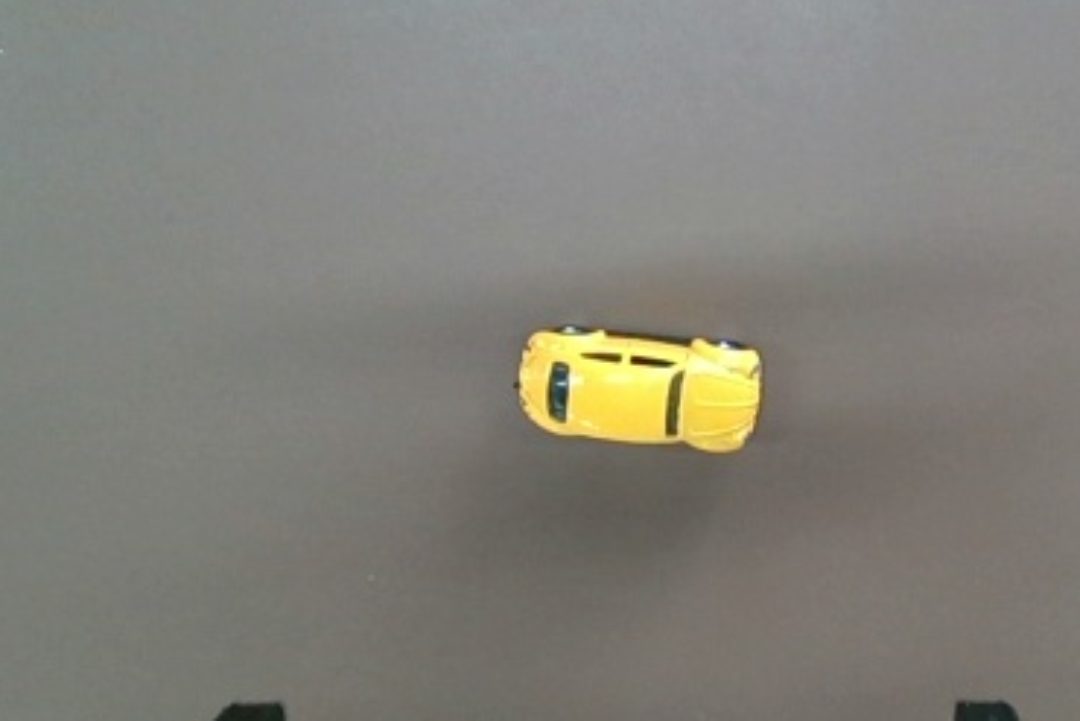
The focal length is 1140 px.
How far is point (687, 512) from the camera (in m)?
0.525
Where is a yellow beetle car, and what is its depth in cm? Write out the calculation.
Position in the image: (611, 386)
Endpoints: (517, 376), (759, 399)
Size in the image = √((759 - 517)² + (399 - 376)²) = 243 px
Actual size ≈ 10.5 cm
Depth = focal length × actual size / size in the image = 1140 × 10.5 / 243 = 49.3 cm
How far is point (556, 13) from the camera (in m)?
0.483
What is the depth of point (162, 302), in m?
0.506
